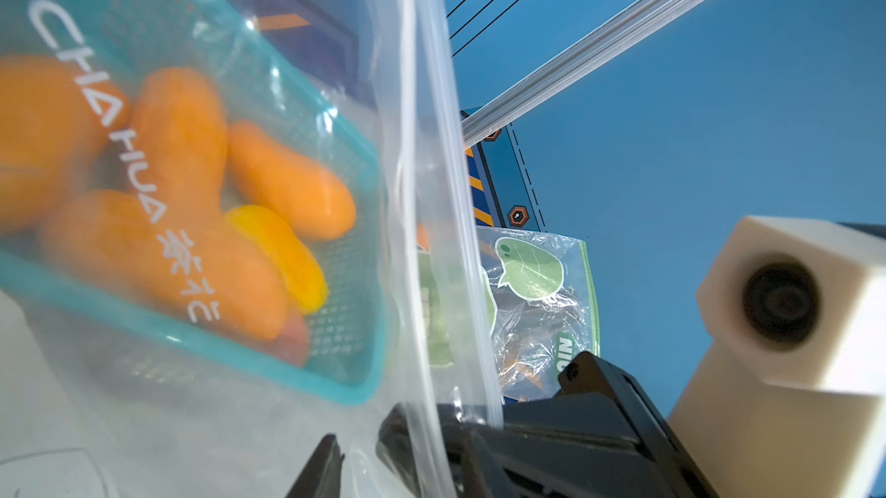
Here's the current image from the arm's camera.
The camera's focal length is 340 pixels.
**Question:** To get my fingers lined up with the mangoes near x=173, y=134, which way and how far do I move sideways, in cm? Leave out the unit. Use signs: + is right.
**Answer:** -18

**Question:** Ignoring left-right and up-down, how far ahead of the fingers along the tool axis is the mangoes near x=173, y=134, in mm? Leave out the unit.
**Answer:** 220

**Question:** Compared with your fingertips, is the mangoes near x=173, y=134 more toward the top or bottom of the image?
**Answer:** top

